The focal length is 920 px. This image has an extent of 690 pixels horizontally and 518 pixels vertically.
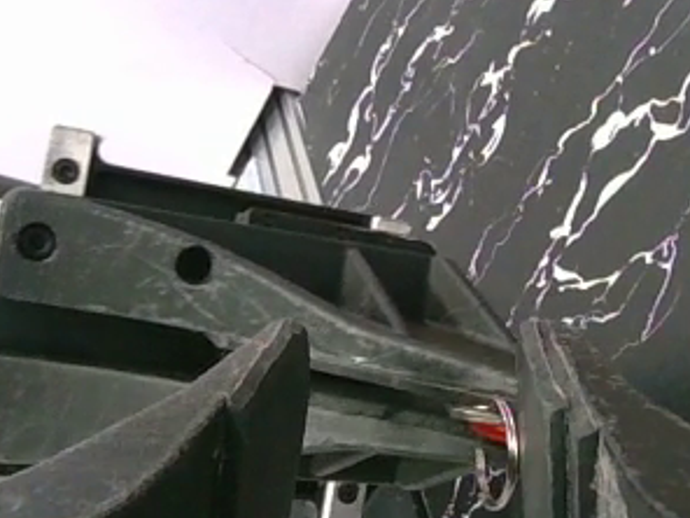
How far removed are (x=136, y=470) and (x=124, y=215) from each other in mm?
111

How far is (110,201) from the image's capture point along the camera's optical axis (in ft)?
0.679

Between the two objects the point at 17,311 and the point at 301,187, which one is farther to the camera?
the point at 301,187

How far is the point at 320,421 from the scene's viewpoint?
0.173 m

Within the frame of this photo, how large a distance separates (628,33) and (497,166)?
9.7 centimetres

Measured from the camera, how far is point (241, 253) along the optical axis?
21.0 centimetres

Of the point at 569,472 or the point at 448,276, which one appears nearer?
the point at 569,472

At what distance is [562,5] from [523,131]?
0.066m

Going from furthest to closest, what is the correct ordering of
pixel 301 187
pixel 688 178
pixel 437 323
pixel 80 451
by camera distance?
pixel 301 187 → pixel 688 178 → pixel 437 323 → pixel 80 451

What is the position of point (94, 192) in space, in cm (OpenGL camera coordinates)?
(-5.7, 1.5, -21.9)

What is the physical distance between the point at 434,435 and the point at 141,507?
0.305ft

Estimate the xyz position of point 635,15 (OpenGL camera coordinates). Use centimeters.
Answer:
(12.7, 10.7, -38.6)

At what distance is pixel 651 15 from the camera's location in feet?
1.235

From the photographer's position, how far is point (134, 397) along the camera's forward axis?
0.622 feet

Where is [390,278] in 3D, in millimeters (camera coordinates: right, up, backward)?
(11, -5, -219)

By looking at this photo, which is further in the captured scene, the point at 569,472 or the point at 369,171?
the point at 369,171

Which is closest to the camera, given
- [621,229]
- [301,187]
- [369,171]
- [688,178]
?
[688,178]

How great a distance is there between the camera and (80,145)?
211mm

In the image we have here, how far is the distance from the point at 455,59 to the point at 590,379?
436 mm

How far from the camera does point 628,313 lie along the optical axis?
1.124ft

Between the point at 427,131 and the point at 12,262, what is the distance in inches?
14.39

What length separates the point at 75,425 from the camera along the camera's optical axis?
7.50 inches

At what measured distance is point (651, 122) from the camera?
1.176ft
